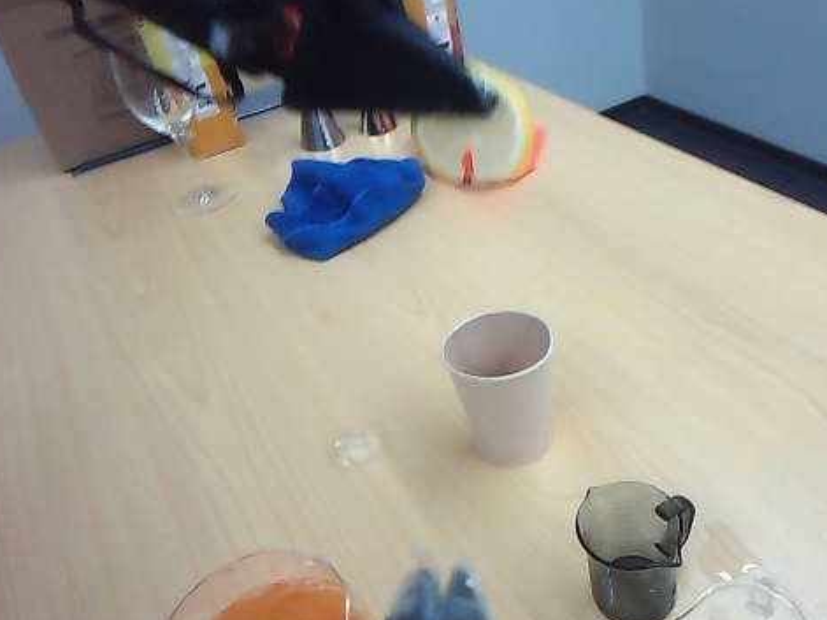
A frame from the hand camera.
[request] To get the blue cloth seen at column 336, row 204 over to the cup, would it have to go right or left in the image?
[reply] right
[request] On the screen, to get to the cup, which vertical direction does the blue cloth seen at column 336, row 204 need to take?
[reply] down
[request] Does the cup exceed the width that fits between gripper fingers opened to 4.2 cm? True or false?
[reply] true
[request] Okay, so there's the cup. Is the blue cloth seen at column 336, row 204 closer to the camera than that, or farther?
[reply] farther
